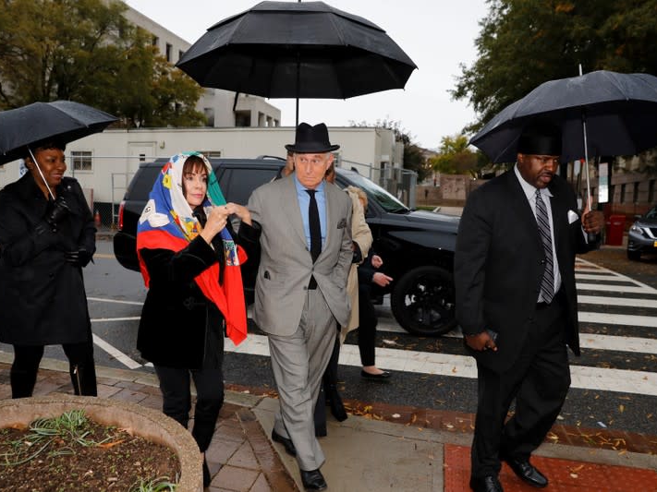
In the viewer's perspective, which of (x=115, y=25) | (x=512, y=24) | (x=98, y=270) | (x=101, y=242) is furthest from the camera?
(x=115, y=25)

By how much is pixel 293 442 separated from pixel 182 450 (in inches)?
46.0

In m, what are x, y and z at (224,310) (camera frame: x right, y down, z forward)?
(-0.55, 0.34, 2.83)

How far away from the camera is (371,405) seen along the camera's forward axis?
14.2 ft

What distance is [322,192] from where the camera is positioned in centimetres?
319

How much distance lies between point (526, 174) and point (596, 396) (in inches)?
111

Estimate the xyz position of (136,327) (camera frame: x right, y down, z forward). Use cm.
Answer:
(-236, 100, 655)

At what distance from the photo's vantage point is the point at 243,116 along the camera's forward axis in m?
49.1

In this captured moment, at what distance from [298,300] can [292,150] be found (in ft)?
2.94

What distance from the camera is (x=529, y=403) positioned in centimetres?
304

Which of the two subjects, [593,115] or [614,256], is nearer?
[593,115]

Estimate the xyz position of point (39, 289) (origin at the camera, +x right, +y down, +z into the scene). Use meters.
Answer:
(-1.72, 0.26, 3.18)

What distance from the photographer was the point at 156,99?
1435 inches

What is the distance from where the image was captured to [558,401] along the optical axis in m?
2.99

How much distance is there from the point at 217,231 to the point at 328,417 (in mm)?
1969

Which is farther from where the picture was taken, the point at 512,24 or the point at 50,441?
the point at 512,24

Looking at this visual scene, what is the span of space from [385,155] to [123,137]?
1223cm

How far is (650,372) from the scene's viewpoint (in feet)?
17.6

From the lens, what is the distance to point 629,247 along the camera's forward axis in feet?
46.0

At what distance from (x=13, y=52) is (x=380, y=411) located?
28.6m

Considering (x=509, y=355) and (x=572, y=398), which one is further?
(x=572, y=398)

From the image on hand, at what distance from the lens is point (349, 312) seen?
3.23 meters

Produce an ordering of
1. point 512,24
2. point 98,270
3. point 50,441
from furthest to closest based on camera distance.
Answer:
point 512,24 > point 98,270 > point 50,441
